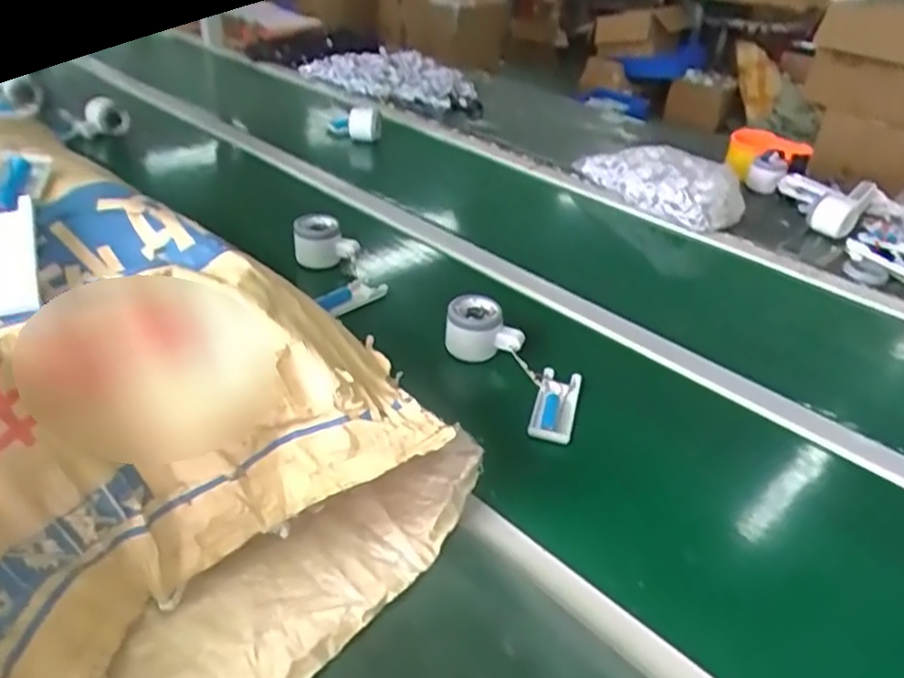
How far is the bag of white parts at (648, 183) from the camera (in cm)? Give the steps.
Edge pixels: (579, 159), (744, 213)
Physical size ≈ 28.6 cm
Size in the image = sqrt((744 - 579)^2 + (213 - 159)^2) = 174 px
Focal length ≈ 690 px
Distance = focal length * physical size / size in the image = 690 * 28.6 / 174 = 113.4 cm
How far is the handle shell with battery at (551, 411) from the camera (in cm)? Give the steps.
Edge pixels: (552, 368), (537, 439)
Physical size ≈ 7.1 cm
Size in the image = sqrt((552 - 537)^2 + (439 - 368)^2) = 73 px
Distance = focal length * physical size / size in the image = 690 * 7.1 / 73 = 67.1 cm
